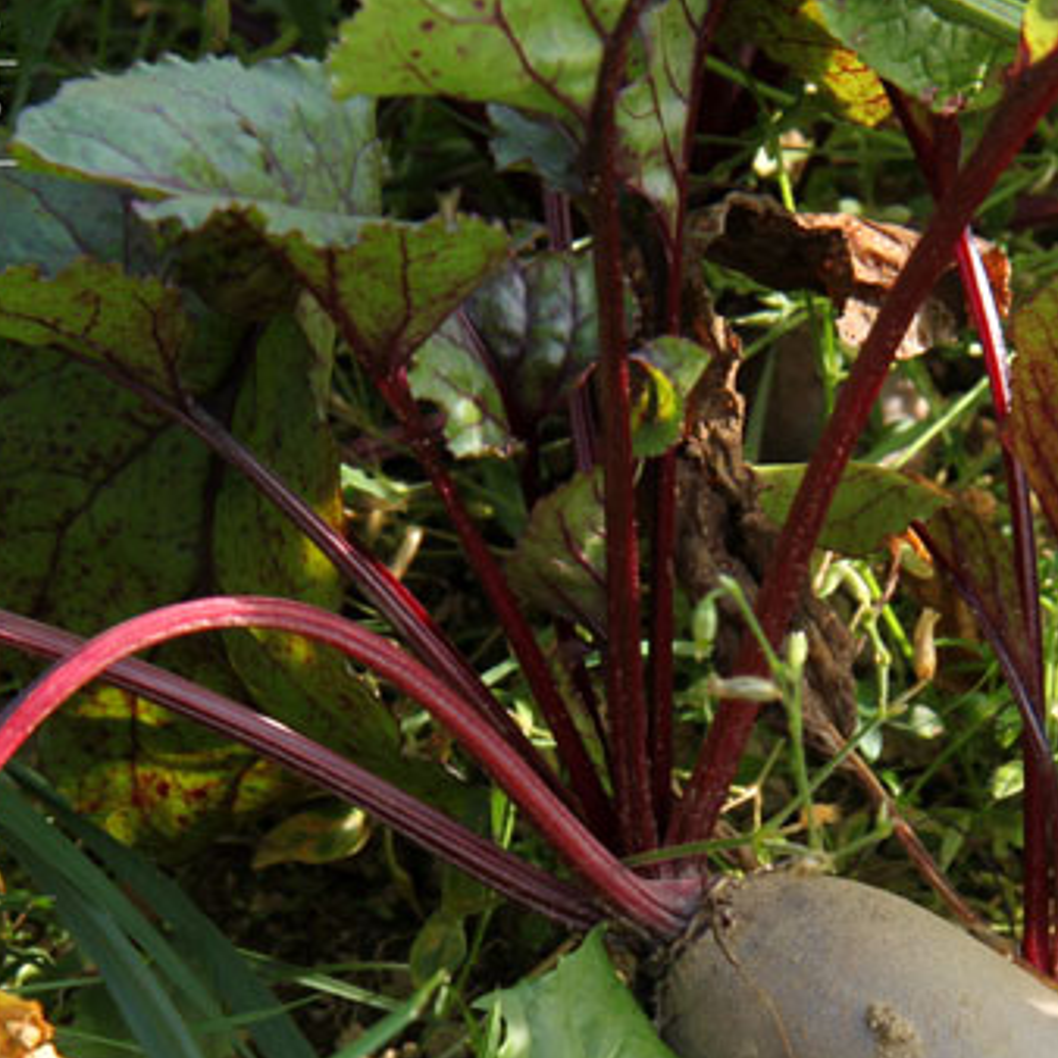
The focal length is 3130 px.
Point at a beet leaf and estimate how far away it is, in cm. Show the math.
Position in the image: (270, 192)
Opposite edges: (57, 92), (464, 298)
Apparent size = √((464 − 57)² + (298 − 92)²) = 456 px
Physical size ≈ 8.4 cm
Depth = focal length × physical size / apparent size = 3130 × 8.4 / 456 = 57.7 cm
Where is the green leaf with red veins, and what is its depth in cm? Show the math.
Position in the image: (133, 549)
Opposite edges: (26, 349), (270, 799)
Apparent size = √((270 − 26)² + (799 − 349)²) = 512 px
Physical size ≈ 10.9 cm
Depth = focal length × physical size / apparent size = 3130 × 10.9 / 512 = 66.6 cm
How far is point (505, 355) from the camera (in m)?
0.652
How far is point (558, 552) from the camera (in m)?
0.641
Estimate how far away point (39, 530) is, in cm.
66.5
